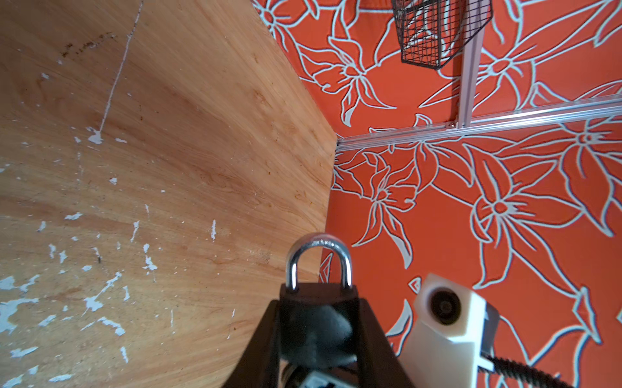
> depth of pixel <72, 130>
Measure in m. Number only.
0.214
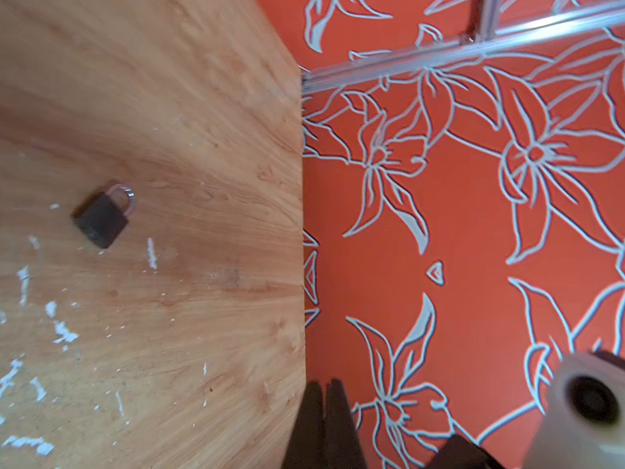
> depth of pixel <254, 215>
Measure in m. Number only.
0.499
